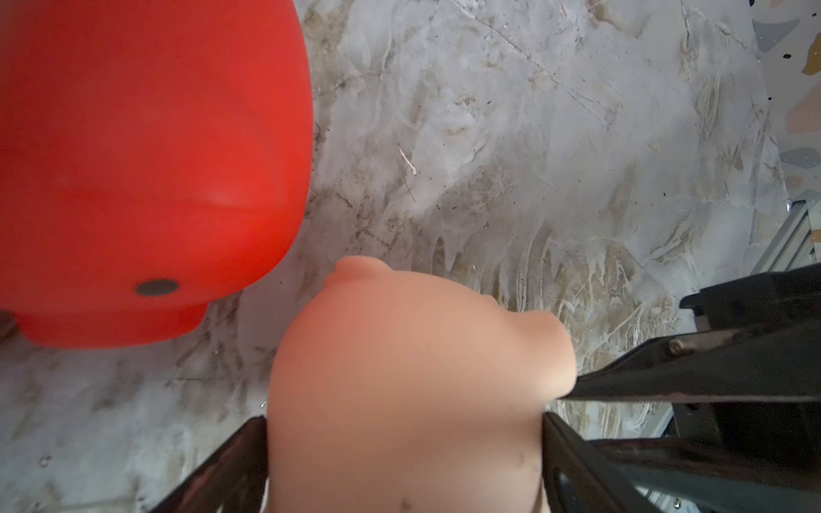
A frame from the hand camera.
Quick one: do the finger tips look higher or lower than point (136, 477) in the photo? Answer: higher
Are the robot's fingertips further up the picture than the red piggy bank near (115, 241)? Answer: no
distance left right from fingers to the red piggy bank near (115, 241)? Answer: 5.2 centimeters to the left
